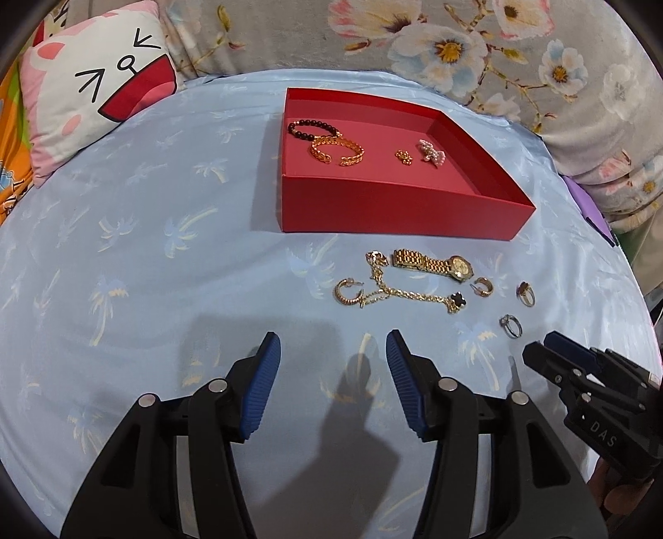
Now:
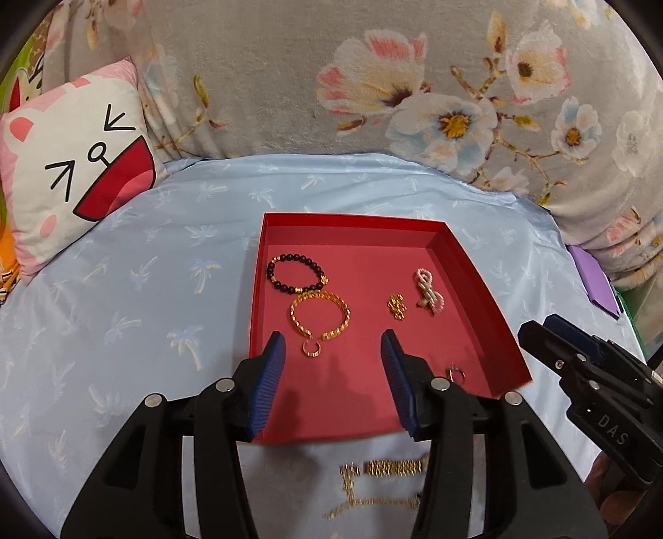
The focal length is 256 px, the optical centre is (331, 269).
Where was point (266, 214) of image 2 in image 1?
[288, 89]
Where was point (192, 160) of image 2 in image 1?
[210, 77]
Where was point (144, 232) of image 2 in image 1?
[168, 120]
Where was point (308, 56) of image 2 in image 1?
out of view
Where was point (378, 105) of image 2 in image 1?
[381, 31]
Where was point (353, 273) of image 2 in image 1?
[363, 135]
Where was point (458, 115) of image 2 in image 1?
[452, 43]
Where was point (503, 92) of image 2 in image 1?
[491, 28]
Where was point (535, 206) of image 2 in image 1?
[528, 131]
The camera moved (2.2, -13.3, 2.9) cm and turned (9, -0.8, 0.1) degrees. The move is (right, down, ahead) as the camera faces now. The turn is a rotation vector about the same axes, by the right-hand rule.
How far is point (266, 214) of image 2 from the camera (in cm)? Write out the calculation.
Match in image 1: (288, 89)
Lens distortion: too large to triangulate
Depth by eye ≈ 28.7 cm
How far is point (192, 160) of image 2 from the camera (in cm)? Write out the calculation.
Match in image 1: (210, 77)
Lens distortion: too large to triangulate
Depth by eye ≈ 44.4 cm
